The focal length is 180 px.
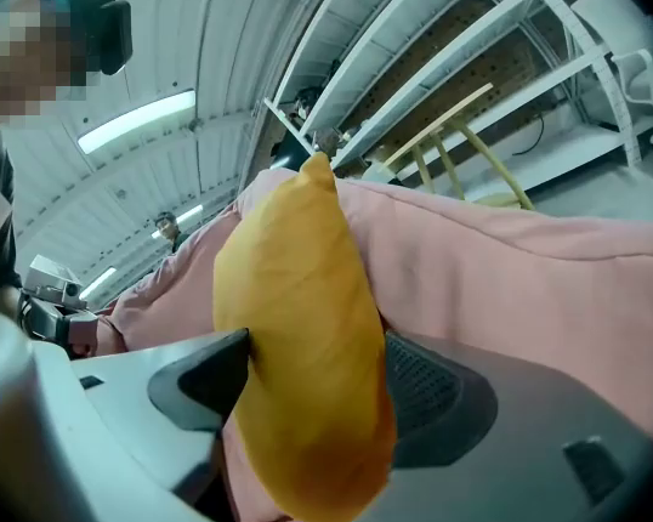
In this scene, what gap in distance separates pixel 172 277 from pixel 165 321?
8.5cm

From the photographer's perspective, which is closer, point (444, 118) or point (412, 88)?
point (444, 118)

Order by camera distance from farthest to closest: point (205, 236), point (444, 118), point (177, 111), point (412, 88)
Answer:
point (177, 111)
point (412, 88)
point (444, 118)
point (205, 236)

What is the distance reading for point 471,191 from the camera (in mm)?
1355

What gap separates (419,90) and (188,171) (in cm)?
381.2

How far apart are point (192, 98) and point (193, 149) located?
4.692 feet

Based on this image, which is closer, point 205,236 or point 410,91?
point 205,236

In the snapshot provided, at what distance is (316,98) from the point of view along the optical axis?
1.27 m

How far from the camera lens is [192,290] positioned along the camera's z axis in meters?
0.29

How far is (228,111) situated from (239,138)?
0.87 meters

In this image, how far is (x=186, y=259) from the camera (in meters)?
0.30

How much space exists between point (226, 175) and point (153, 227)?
2.13 meters

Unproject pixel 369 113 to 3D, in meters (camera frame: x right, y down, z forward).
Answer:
(0.482, -1.554, 1.588)

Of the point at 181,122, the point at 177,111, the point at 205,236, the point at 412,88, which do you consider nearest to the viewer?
the point at 205,236

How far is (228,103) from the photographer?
2004mm

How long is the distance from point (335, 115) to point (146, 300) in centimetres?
208.6

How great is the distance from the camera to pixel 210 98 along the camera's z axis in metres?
1.70

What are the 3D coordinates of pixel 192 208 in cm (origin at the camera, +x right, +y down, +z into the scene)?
(-313.3, -120.8, 355.5)

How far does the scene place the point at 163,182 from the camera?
2.40 meters

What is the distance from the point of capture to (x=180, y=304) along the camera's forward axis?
27.8 cm

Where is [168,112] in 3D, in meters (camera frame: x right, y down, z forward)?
(-1.621, -1.520, 1.145)

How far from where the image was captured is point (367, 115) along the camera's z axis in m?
1.62
